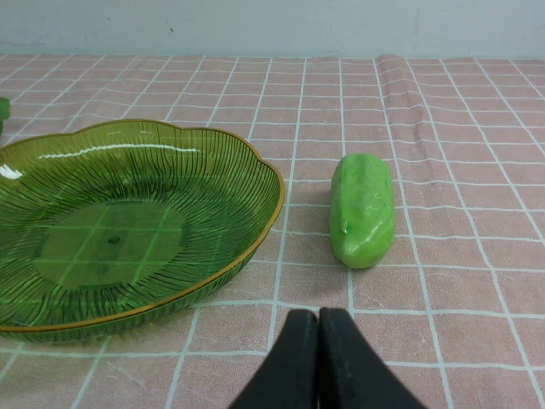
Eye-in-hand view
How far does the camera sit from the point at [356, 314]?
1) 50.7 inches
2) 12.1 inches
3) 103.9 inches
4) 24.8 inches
2)

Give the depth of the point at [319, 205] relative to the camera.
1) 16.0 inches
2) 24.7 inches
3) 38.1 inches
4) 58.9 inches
1)

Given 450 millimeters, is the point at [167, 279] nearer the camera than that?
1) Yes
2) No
1)

